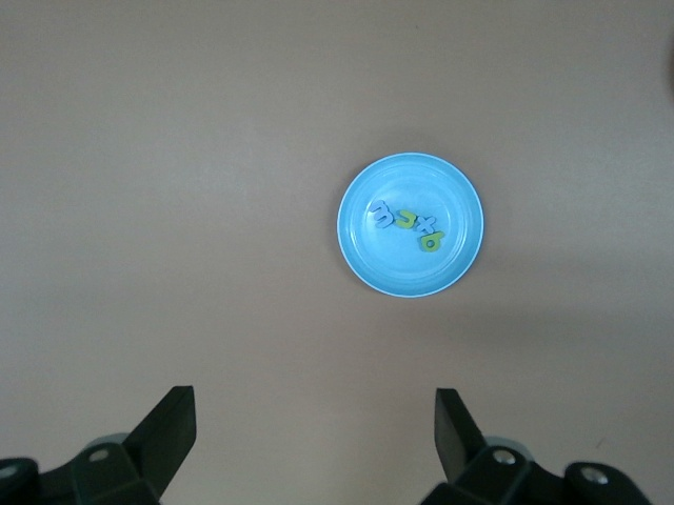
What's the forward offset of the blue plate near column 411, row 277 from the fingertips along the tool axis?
Roughly 42.2 centimetres ahead of the tips.

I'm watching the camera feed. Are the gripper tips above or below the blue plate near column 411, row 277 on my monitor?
The gripper tips appear below the blue plate near column 411, row 277 in the image.

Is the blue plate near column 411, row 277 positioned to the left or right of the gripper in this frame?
Right, I think.

